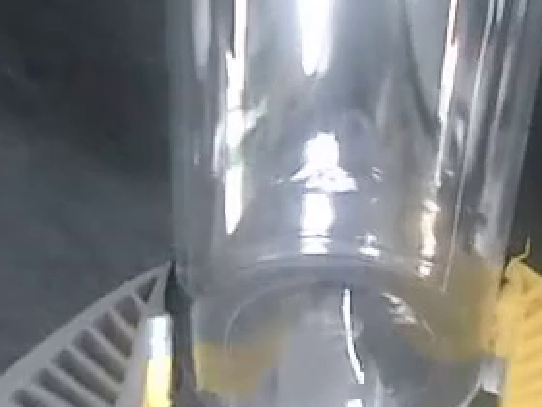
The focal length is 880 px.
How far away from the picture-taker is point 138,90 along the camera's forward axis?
12.7cm

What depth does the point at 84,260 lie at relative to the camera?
0.14m

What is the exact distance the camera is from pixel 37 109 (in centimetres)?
12.8

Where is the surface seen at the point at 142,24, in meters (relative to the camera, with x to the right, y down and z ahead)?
(-0.018, -0.025, 0.122)

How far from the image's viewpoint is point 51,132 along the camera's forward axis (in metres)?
0.13

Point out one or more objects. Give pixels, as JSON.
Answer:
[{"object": "clear bottle", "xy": [357, 66]}]

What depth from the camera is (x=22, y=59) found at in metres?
0.12

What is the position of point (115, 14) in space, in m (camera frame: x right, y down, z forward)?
(-0.021, -0.026, 0.121)

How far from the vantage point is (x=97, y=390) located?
0.10m

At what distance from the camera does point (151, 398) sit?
0.11 m

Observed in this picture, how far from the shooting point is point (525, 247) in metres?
0.15
